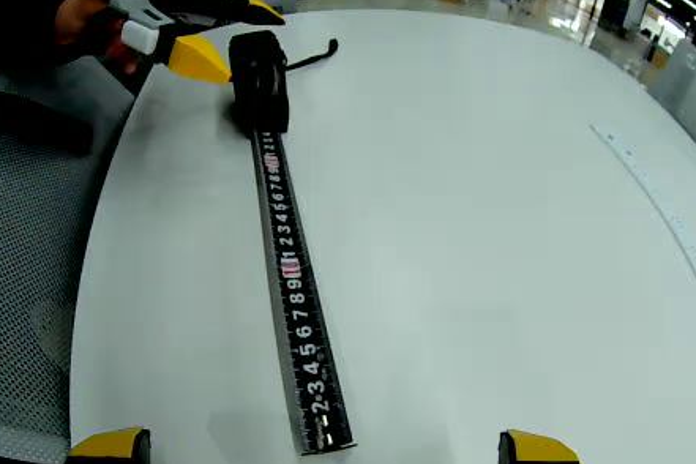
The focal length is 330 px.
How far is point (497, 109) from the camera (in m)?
0.28
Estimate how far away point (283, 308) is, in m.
0.18
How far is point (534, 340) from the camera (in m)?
0.17
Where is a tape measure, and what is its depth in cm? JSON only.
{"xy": [318, 412], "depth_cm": 14.9}
